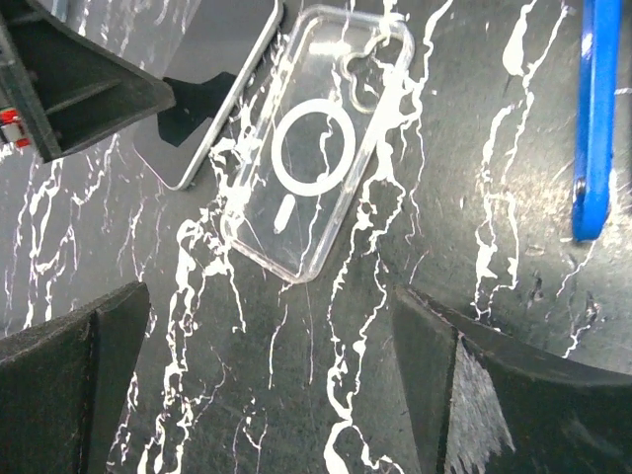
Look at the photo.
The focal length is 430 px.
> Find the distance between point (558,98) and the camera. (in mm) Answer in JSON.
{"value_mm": 196}
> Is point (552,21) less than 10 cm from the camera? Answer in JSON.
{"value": false}
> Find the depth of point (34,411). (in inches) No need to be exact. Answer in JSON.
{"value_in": 3}
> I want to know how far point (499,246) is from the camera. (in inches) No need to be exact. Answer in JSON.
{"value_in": 8}
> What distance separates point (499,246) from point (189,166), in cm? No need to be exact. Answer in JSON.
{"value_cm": 21}
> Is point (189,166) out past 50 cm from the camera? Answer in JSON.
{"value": false}
